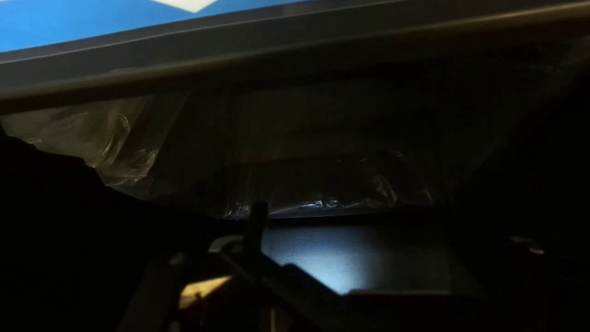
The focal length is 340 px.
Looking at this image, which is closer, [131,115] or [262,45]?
[262,45]

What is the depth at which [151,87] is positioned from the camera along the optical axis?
0.163 metres

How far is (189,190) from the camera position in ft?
1.215

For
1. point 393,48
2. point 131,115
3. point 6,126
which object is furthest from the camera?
point 131,115

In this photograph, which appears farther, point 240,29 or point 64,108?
point 64,108

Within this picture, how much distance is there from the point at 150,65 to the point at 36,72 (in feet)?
0.204

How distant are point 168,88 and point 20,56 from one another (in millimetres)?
79

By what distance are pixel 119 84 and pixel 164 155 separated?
0.196m

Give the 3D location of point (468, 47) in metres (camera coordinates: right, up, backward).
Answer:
(0.071, 0.050, -0.140)

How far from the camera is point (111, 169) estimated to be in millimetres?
323

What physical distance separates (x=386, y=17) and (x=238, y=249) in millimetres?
108

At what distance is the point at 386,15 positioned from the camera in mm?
138

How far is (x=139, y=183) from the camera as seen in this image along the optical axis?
35.3cm

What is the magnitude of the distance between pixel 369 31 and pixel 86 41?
0.440 feet

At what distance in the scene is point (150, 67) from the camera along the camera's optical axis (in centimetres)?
15.4

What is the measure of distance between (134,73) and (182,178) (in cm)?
22.1

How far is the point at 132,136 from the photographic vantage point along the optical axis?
31.5 centimetres

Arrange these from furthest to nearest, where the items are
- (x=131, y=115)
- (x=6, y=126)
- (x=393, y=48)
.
(x=131, y=115) > (x=6, y=126) > (x=393, y=48)

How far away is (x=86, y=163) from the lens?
0.999 feet

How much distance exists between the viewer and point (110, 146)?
30.3cm

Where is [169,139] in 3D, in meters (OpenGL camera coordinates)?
(-0.128, 0.028, -0.339)

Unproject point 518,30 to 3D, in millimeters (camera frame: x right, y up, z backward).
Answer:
(86, 54, -132)

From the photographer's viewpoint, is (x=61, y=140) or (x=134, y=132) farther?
(x=134, y=132)
